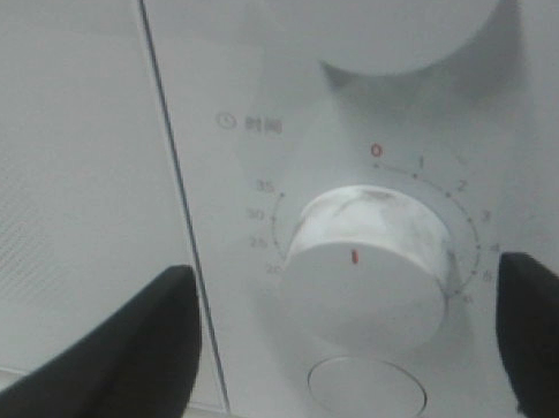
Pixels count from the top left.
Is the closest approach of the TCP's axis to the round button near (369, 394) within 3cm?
Nope

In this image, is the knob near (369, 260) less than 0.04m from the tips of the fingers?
Yep

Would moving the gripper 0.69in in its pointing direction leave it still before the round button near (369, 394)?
Yep

